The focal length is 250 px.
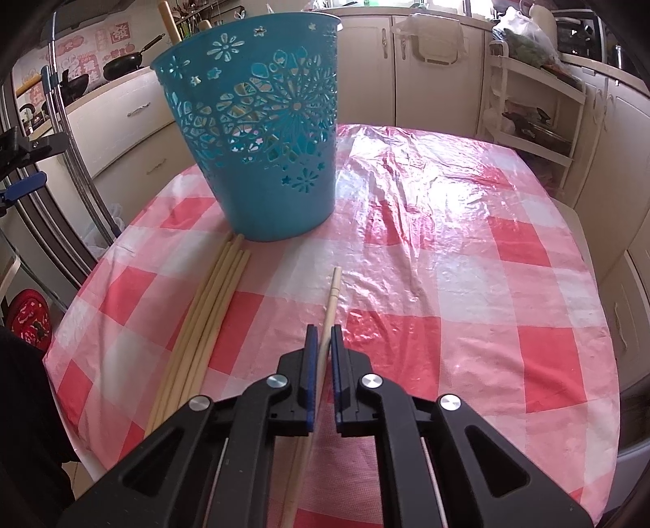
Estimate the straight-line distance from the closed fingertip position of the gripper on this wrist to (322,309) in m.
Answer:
0.024

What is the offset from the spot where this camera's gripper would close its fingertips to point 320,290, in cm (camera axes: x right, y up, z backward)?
(-0.4, 2.5, -2.8)

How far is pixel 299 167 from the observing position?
0.152 meters

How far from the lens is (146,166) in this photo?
3.064ft

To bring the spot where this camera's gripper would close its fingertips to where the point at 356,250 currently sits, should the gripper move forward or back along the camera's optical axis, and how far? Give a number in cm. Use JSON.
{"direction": "forward", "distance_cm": 4.8}

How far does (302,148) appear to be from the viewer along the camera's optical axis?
0.472ft

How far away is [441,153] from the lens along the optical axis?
0.899 feet

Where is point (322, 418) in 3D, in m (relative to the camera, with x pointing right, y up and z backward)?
(-0.001, -0.070, -0.106)

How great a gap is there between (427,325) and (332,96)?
0.156m

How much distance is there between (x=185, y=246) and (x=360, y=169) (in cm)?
19.7

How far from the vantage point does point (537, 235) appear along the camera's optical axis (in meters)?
0.166

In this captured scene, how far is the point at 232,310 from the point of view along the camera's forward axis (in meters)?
0.154

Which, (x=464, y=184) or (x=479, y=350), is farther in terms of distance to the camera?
(x=464, y=184)

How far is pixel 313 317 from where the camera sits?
0.477 ft

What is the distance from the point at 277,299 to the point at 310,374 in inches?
3.10

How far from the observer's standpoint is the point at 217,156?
133 millimetres

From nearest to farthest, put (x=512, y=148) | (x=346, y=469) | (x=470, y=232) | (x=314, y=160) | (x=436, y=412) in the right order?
1. (x=436, y=412)
2. (x=346, y=469)
3. (x=314, y=160)
4. (x=470, y=232)
5. (x=512, y=148)

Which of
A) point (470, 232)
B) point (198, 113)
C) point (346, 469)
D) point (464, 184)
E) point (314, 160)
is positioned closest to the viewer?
point (346, 469)

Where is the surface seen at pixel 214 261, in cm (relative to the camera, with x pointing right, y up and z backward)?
(-8.7, 0.8, -18.3)

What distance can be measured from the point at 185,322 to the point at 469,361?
0.176m

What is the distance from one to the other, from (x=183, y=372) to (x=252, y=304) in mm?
63

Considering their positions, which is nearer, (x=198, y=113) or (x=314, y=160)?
(x=198, y=113)

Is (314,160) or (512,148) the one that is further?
(512,148)

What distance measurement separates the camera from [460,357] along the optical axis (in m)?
0.116

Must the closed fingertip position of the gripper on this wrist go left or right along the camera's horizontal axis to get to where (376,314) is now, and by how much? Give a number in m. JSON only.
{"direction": "right", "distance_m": 0.029}

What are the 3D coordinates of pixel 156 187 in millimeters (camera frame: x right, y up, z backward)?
(-884, 444, -1044)

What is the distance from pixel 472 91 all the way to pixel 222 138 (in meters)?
1.074
